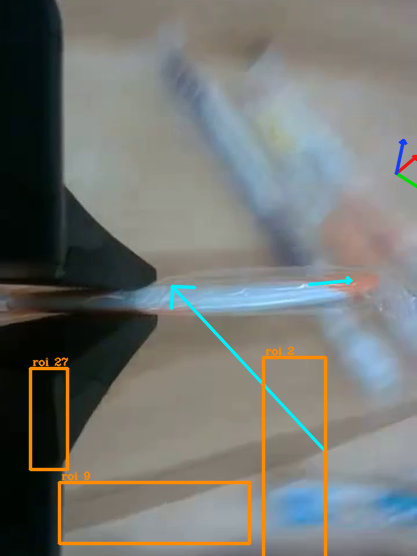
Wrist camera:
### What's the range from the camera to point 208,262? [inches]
6.6 inches

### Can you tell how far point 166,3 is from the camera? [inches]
6.3 inches

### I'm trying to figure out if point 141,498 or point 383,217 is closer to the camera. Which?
point 141,498

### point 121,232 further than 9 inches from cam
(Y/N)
N

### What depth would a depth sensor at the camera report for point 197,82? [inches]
6.6 inches

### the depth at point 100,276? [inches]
2.8 inches

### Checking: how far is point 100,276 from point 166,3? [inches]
6.0 inches

